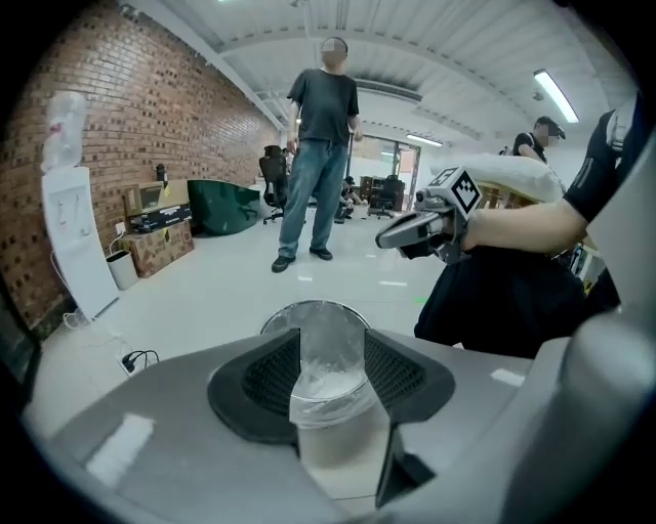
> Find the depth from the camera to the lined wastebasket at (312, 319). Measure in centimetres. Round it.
approximately 39cm
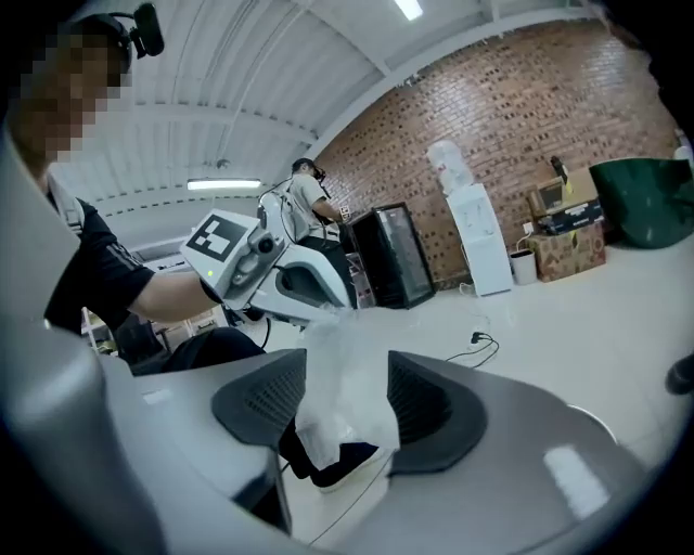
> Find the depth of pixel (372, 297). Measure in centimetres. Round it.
approximately 211cm
